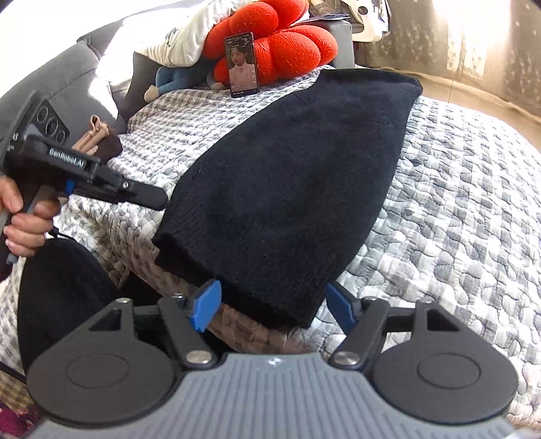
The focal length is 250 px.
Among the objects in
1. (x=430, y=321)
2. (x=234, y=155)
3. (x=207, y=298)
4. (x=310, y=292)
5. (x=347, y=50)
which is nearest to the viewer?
(x=430, y=321)

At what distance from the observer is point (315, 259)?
0.181 m

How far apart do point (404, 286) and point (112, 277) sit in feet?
1.359

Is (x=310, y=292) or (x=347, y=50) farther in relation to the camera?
(x=347, y=50)

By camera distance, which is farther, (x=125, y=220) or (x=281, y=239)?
(x=125, y=220)

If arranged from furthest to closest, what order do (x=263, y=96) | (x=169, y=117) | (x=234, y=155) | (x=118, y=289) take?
(x=169, y=117) > (x=263, y=96) > (x=118, y=289) > (x=234, y=155)

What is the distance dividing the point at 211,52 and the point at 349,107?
48.7cm

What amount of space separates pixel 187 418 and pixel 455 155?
1.211 feet

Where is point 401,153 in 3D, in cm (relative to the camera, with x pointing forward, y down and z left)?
(28.5, -9.1, -16.6)

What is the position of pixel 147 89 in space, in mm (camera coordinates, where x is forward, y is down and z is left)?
(694, -463, 431)

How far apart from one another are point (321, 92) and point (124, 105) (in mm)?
705

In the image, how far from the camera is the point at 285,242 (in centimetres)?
19.5

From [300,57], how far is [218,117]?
24.7cm

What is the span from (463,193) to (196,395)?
30.2cm

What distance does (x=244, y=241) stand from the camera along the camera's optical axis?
0.205 meters

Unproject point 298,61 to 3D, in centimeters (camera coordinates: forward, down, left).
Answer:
(50.4, -38.7, -6.0)

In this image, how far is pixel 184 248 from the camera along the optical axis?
0.200 m

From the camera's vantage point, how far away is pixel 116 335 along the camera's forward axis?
0.057m

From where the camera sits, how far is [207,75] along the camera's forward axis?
704mm

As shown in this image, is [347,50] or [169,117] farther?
[347,50]

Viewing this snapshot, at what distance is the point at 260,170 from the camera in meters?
0.266

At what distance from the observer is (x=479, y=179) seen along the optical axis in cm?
22.9

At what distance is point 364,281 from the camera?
192 mm
